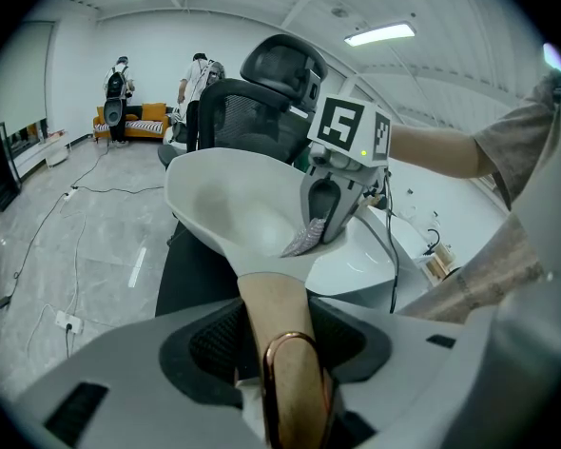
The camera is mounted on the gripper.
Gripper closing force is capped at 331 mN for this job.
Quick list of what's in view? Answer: A marker cube on a gripper, a white scoop-shaped item, a black mesh office chair, an orange sofa, people, cables on the floor and a ceiling light.
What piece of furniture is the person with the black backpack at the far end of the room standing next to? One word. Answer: Sofa
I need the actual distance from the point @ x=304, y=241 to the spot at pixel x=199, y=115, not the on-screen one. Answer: ~39 cm
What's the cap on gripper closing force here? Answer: The closing force is capped at 331 mN.
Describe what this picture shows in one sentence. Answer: A wide-angle wrist view of a white room shows a gripper with a wooden-looking handle and a white scoop-shaped part up close, another gripper with a black and white marker cube beside it, and people in the background.
